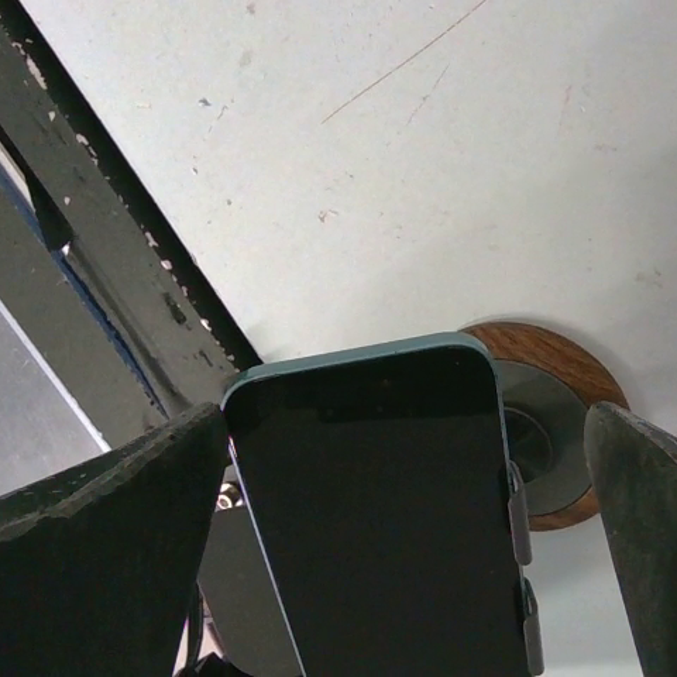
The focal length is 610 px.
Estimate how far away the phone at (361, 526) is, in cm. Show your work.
Physical size ≈ 7.1 cm
Opposite edges: (262, 544), (524, 497)
Apparent size = sqrt((524 - 262)^2 + (544 - 497)^2) = 266 px
Distance from the camera = focal length * physical size / apparent size = 610 * 7.1 / 266 = 16.3 cm
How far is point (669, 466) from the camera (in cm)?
10.0
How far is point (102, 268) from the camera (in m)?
0.301
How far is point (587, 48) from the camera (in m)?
0.187
